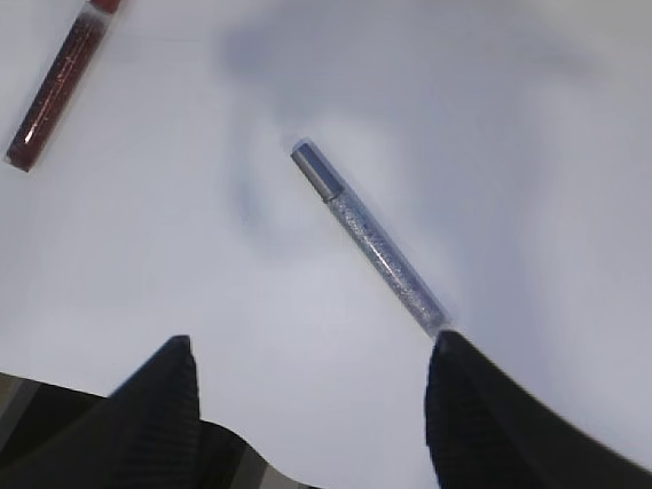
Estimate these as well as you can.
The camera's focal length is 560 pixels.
Which has the larger depth value, the spot at pixel (56, 441) or the spot at pixel (598, 413)?
The spot at pixel (598, 413)
Could you tell me how far apart the spot at pixel (611, 60) and the spot at pixel (188, 433) really are?
28.0 centimeters
Is the spot at pixel (188, 433) more in the foreground than the spot at pixel (611, 60)?
Yes
need distance the spot at pixel (56, 441) to the spot at pixel (603, 214)
29.5 centimeters
What distance is there between the spot at pixel (583, 404) and the spot at pixel (590, 217)?
10.7 centimeters
How far away from the viewer does the spot at pixel (603, 214) sit?
30.4 centimeters
